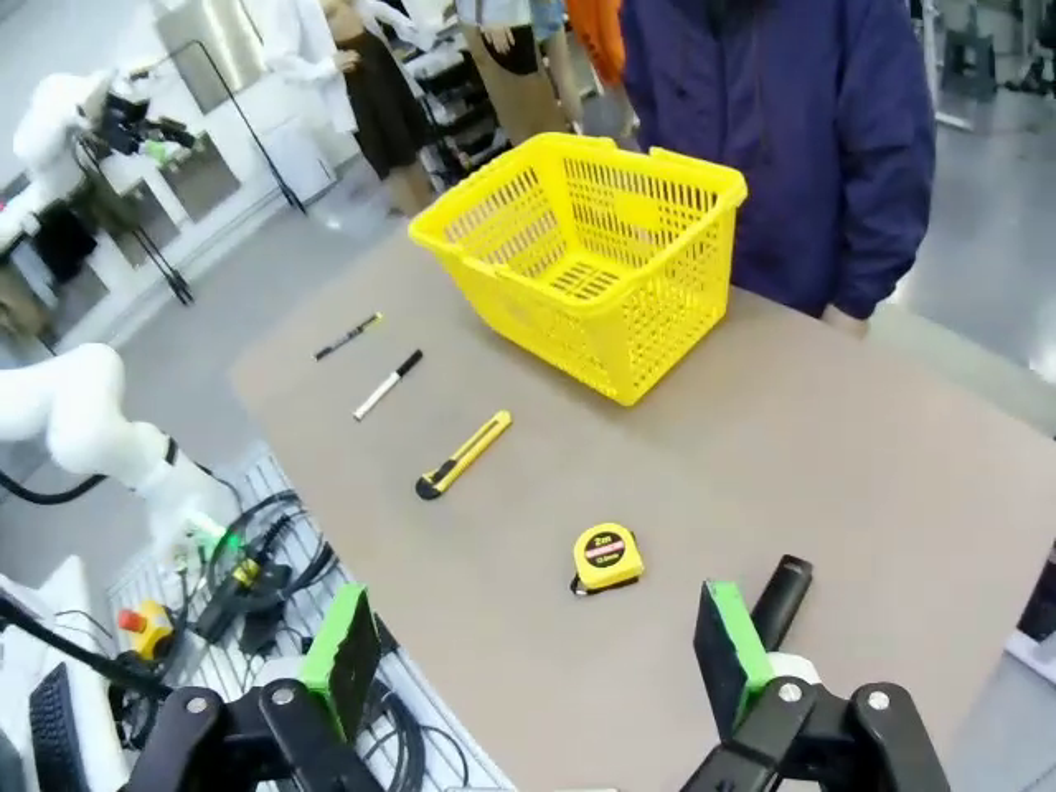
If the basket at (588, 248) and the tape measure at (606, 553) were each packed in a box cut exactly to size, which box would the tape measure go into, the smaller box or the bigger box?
the smaller box
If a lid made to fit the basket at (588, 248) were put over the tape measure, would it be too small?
no
